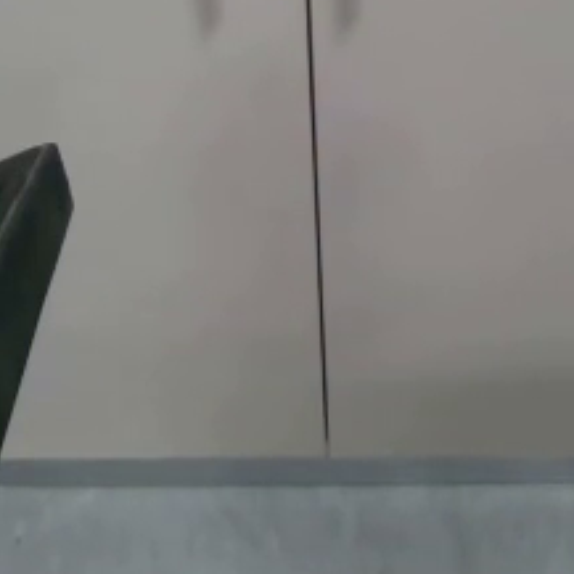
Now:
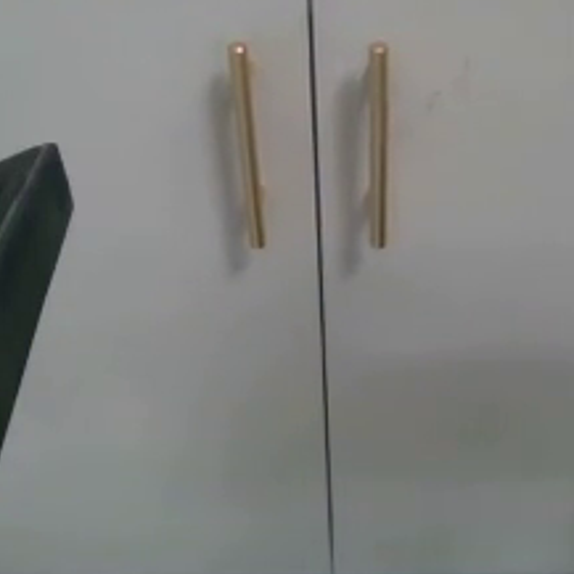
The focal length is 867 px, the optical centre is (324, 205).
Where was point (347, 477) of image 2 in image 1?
[344, 325]
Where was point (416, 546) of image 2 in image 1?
[423, 419]
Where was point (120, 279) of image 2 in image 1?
[69, 41]
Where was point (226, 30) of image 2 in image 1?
out of view
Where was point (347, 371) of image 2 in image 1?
[343, 176]
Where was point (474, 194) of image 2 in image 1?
out of view
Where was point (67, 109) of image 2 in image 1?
out of view
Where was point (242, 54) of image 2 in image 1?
out of view
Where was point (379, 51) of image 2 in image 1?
out of view
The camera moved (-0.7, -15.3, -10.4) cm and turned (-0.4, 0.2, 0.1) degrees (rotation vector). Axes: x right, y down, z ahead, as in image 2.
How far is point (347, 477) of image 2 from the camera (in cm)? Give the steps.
Same point in image 1: (344, 325)
Lens distortion: small
Corrected for the turn = (344, 325) rotated by (0.4, -0.2, -0.1) degrees = (341, 319)
Shift in y = 319 - 477 = -158 px
Pixels from centre = 319 - 205 = 114 px
Depth = (focal length * move down - pixels from centre * move ahead) / shift = (867 * (-15.3) - 114 * (-10.4)) / (-158) = (-13265.1 - (-1185.6)) / (-158) = -12079.5 / (-158) = 76.5 cm
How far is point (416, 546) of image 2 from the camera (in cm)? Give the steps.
Same point in image 1: (423, 419)
Lens distortion: small
Corrected for the turn = (423, 419) rotated by (0.4, -0.2, -0.1) degrees = (420, 412)
Shift in y = 412 - 546 = -134 px
Pixels from centre = 412 - 205 = 207 px
Depth = (focal length * move down - pixels from centre * move ahead) / shift = (867 * (-15.3) - 207 * (-10.4)) / (-134) = (-13265.1 - (-2152.8)) / (-134) = -11112.3 / (-134) = 82.9 cm
